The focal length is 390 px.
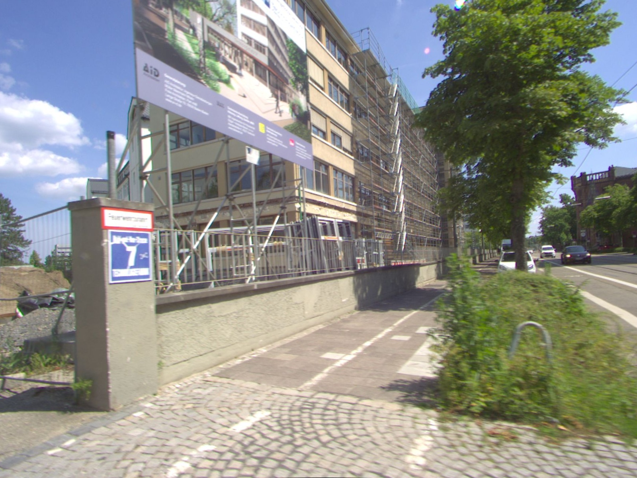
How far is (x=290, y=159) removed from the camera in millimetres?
8487

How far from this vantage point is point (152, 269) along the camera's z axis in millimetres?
4192

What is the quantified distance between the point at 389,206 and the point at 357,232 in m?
12.2

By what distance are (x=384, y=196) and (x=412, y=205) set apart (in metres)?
8.72

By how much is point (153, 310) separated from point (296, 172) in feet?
75.3

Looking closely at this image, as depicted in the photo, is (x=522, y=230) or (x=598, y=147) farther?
(x=598, y=147)

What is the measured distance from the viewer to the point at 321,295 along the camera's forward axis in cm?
809

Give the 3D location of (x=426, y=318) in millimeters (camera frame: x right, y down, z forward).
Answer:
(2334, 1662, 8411)

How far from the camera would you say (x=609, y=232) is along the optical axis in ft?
228

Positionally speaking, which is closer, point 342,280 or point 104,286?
point 104,286

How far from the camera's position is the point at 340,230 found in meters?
13.5

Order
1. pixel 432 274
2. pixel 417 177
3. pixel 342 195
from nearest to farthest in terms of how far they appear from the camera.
pixel 432 274 < pixel 342 195 < pixel 417 177

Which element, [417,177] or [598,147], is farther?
[417,177]

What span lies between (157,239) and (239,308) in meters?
1.62

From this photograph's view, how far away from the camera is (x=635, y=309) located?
878 centimetres

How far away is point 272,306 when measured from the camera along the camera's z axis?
644 centimetres

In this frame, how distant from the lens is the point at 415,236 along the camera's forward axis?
51127 mm

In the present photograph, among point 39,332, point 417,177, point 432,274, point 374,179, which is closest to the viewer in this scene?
point 39,332

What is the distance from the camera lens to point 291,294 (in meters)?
6.96

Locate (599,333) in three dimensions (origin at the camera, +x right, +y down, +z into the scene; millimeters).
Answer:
(4515, 1449, 6212)

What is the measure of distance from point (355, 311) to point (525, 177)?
23.3 feet

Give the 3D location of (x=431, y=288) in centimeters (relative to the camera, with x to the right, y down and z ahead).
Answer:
(474, 198, 1630)

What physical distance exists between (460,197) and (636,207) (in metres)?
44.5
